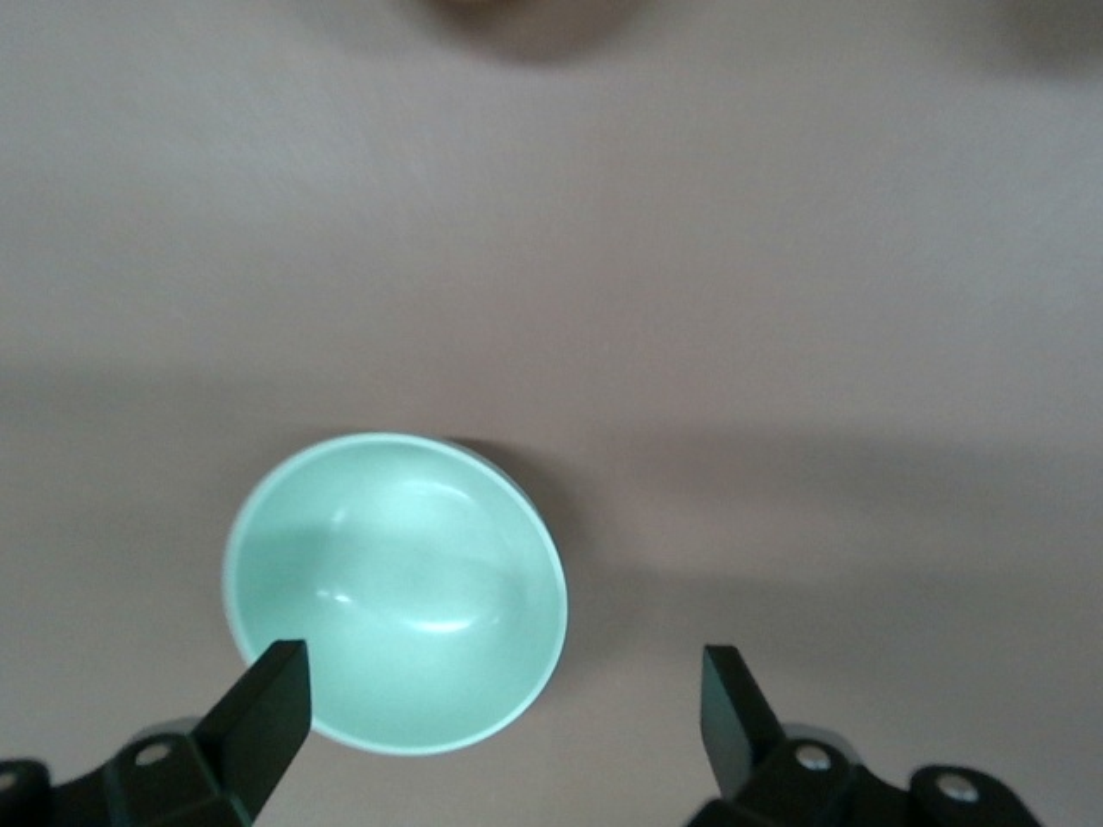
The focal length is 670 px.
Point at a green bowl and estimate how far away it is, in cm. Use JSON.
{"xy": [388, 550], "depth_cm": 30.4}
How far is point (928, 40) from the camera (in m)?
0.256
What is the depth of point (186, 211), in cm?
28.9
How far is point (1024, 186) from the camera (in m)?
0.264
